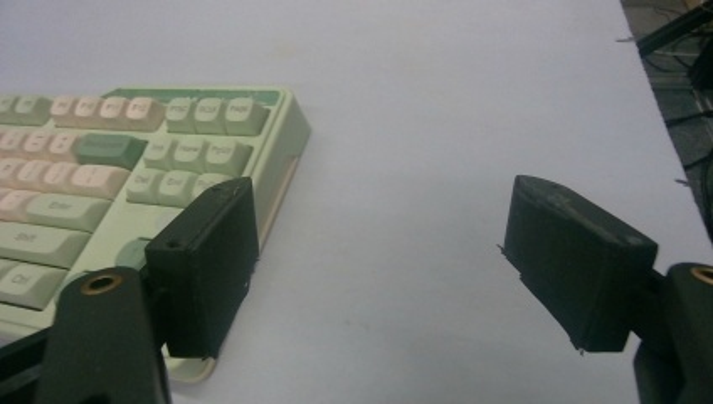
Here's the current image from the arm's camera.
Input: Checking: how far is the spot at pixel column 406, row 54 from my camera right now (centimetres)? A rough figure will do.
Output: 27
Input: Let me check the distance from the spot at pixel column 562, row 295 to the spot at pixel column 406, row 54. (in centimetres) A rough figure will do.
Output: 23
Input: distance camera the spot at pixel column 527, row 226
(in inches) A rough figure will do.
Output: 4
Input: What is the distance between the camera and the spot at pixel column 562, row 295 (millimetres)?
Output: 80
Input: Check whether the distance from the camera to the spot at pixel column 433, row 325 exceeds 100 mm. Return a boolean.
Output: True
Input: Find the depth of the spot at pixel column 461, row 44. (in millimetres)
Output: 262
